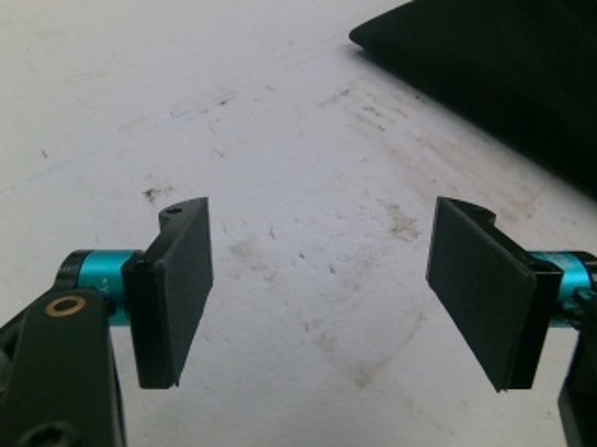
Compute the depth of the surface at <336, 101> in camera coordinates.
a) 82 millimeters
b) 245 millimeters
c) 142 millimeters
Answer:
b) 245 millimeters
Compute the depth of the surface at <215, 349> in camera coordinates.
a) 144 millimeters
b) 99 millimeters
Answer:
a) 144 millimeters
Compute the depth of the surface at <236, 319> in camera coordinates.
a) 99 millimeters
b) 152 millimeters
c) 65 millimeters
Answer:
b) 152 millimeters
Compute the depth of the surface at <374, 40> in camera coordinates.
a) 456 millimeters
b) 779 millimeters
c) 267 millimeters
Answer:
c) 267 millimeters
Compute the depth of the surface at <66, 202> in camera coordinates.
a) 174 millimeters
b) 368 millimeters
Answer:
a) 174 millimeters
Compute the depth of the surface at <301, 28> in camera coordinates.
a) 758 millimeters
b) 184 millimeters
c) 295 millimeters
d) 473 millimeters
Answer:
c) 295 millimeters
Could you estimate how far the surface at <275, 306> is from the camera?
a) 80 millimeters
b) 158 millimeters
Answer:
b) 158 millimeters
